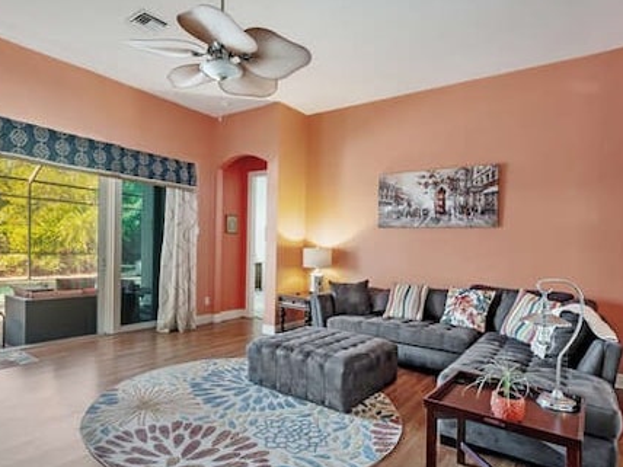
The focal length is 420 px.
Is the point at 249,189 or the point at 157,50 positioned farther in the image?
the point at 249,189

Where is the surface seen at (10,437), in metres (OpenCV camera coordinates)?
(-1.95, 1.32, 2.52)

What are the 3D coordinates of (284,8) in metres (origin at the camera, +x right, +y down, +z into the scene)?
(-0.24, -1.86, 3.53)

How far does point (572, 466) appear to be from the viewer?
1720 millimetres

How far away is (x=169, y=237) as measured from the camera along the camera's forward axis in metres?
5.79

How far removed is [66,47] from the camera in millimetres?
4203

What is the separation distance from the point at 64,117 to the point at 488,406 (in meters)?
4.89

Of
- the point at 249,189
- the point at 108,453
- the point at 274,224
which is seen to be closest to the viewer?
the point at 108,453

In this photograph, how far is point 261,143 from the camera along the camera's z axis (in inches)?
236

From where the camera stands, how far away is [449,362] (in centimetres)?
412

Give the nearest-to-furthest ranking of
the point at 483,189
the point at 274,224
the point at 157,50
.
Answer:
1. the point at 157,50
2. the point at 483,189
3. the point at 274,224

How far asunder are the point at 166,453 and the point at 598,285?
423cm

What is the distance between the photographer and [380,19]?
3.76 m

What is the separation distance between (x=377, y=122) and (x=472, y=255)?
2152mm

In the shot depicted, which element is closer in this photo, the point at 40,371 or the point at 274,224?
the point at 40,371

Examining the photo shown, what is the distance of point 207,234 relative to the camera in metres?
6.45

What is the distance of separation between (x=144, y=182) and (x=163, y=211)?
78 cm

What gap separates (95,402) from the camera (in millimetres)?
3122

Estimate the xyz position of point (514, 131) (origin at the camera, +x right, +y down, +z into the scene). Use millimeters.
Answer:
(2230, -1121, 4870)

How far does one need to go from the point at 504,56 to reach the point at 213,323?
511 centimetres

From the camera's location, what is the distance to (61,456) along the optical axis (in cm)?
234

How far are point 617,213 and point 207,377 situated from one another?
13.9ft
